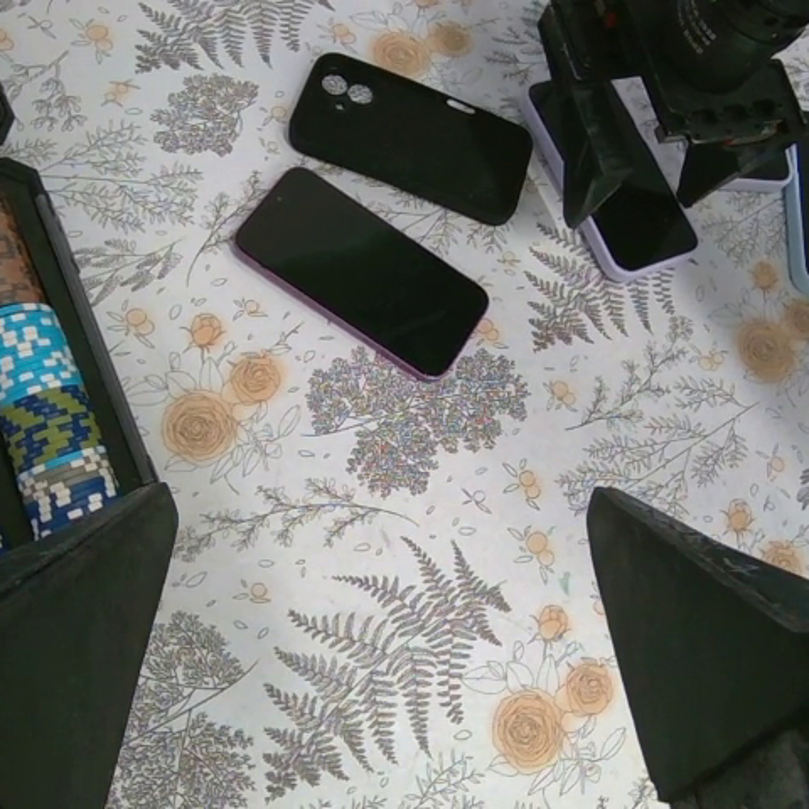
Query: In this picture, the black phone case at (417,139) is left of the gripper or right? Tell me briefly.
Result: Hmm, right.
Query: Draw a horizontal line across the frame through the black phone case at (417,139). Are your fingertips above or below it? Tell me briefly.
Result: In the frame, the fingertips are below the black phone case at (417,139).
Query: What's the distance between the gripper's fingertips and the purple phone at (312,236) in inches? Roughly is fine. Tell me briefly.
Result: Close to 12 in.
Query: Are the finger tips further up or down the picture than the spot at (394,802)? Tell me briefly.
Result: The finger tips are further up in the picture.
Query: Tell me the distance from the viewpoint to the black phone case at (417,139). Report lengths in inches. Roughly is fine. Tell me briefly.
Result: Close to 18 in.
